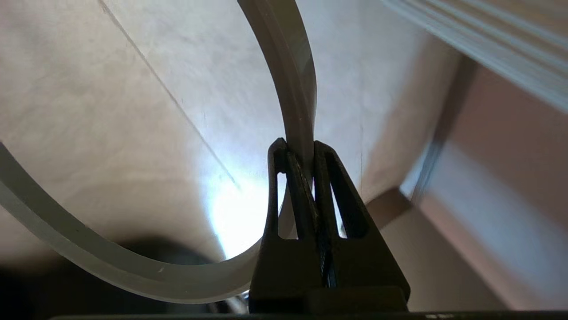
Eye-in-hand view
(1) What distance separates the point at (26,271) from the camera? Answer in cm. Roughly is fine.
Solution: 48
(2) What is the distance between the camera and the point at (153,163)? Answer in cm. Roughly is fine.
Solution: 46
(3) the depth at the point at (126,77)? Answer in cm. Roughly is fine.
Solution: 34
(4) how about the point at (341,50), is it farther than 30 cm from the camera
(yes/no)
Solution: Yes
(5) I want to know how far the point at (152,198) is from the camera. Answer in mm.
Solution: 508
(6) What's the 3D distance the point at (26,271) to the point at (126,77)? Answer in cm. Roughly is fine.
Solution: 40
